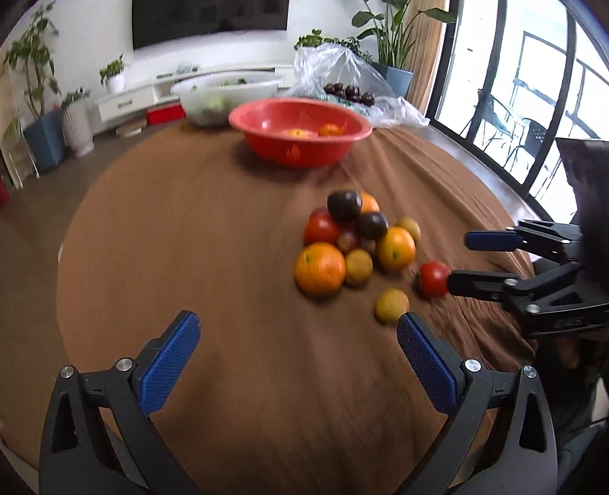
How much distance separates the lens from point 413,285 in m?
0.19

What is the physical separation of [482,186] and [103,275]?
0.57m

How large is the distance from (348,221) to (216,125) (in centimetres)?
34.0

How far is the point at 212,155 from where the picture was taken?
31.0 centimetres

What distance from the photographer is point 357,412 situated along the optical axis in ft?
0.40

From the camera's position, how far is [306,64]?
372mm

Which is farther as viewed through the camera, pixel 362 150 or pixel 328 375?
pixel 362 150

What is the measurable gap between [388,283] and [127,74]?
2417 millimetres

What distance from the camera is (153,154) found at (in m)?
0.31

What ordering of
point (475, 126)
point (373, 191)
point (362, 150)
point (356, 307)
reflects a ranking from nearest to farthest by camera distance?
point (356, 307), point (373, 191), point (362, 150), point (475, 126)

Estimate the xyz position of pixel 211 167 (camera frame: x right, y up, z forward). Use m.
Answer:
(-0.121, 0.105, 0.285)

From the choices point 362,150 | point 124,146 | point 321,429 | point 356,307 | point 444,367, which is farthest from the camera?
point 124,146

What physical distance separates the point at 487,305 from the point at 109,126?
2.64 meters

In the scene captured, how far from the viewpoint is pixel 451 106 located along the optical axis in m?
1.94

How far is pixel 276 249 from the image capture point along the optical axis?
20.4 cm

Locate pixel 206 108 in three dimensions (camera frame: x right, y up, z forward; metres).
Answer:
(-0.170, 0.243, 0.343)

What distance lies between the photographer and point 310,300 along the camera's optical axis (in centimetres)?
17.4

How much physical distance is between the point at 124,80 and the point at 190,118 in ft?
6.28

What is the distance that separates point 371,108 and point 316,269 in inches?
16.28

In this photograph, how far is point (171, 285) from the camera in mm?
169

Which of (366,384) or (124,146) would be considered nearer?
(366,384)

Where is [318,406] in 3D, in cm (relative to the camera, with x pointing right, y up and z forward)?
(0.9, -9.7, 12.3)

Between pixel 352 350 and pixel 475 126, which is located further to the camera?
pixel 475 126
